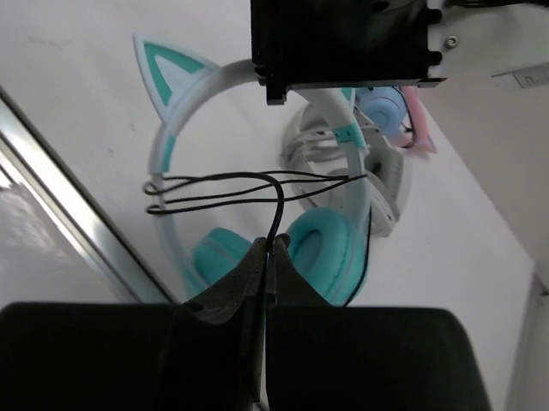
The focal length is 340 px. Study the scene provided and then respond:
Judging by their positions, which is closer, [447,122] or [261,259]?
[261,259]

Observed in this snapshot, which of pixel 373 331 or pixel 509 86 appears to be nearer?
pixel 373 331

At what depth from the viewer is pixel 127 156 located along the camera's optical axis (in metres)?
0.373

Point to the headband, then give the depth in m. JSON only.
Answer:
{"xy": [161, 150], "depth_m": 0.204}

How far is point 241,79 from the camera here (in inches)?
8.48

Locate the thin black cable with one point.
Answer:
(280, 210)

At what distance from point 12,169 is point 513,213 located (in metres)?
0.927

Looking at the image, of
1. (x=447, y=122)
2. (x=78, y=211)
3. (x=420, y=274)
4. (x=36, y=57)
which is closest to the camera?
(x=78, y=211)

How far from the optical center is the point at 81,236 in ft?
1.069

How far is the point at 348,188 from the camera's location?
29.4 cm

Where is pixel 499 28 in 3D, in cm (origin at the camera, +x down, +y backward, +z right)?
(-7.9, -15.1, 9.9)

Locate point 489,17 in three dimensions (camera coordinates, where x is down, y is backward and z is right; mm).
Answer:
(-84, -151, 94)

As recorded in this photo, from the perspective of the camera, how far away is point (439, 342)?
0.031 meters

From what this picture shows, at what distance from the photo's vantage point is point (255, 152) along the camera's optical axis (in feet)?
1.538

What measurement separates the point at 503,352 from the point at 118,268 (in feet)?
2.252

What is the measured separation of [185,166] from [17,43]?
211 mm

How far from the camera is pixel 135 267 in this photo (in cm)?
34.2

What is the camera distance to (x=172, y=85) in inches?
8.01

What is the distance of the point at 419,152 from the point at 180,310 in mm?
736
